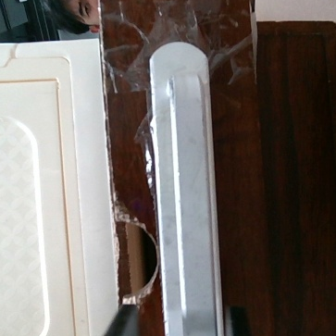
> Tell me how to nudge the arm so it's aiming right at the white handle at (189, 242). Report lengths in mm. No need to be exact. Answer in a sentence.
Correction is 6mm right and 31mm up.
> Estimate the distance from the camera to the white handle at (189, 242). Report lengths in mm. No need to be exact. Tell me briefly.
About 155mm.
